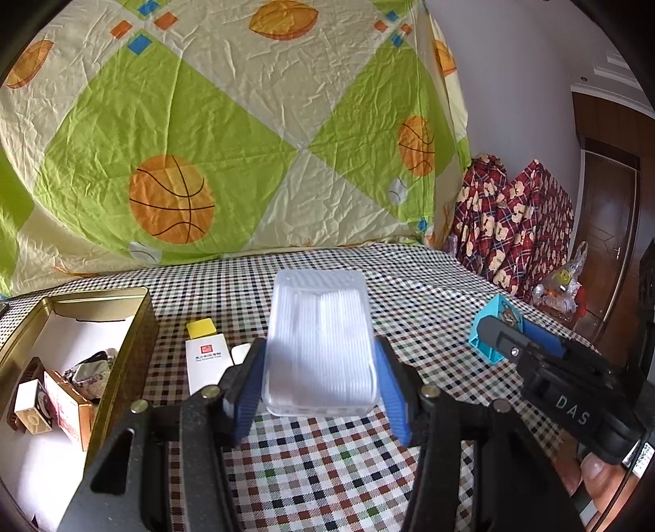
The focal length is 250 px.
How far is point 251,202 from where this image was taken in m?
0.41

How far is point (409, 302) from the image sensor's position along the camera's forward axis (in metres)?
0.35

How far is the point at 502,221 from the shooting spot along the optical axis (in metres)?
0.64

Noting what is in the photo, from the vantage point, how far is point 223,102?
31.5 centimetres

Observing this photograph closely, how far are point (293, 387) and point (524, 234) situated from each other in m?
0.89

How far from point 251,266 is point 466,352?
372 millimetres

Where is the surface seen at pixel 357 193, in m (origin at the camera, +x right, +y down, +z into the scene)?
(0.080, -0.182, 0.502)

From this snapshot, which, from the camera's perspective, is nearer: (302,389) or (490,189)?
(302,389)

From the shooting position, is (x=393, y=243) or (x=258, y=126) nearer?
(x=258, y=126)

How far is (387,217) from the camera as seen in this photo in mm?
558

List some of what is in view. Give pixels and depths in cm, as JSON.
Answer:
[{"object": "creased bedsheet", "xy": [229, 123], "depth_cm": 33.7}]

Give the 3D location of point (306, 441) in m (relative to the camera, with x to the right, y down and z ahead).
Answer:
(-0.010, 0.118, 0.155)

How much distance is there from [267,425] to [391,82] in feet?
2.12

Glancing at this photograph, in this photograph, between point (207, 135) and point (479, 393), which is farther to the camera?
point (207, 135)

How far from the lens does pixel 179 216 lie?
0.36 m

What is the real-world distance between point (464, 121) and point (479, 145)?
17.6cm

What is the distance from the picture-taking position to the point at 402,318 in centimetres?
31.4

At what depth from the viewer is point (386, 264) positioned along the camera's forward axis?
0.47 m
